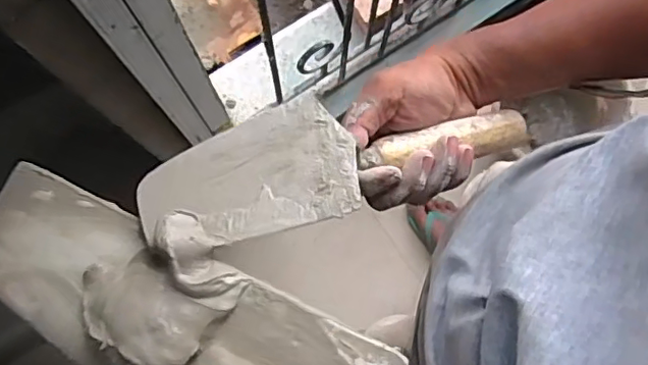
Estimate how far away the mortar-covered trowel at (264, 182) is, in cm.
40.2
